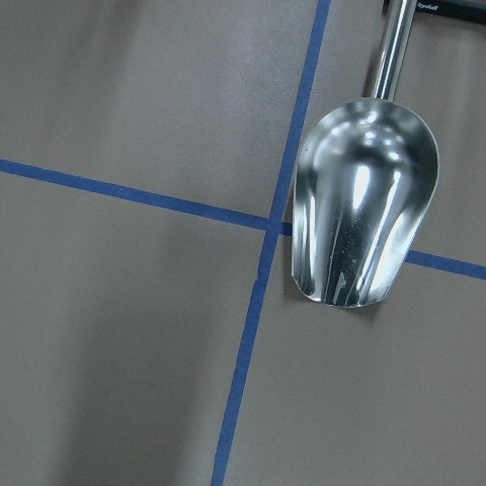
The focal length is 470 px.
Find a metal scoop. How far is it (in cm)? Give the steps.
Location: (367, 162)
Opposite edges: (302, 145), (437, 160)
Size in the image = sqrt((437 - 302)^2 + (160 - 145)^2) = 136 px
True size ≈ 9.0 cm
Depth = focal length * true size / size in the image = 470 * 9.0 / 136 = 31.1 cm
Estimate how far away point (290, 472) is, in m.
0.333
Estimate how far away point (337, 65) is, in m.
0.372
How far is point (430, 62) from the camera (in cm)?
36.7
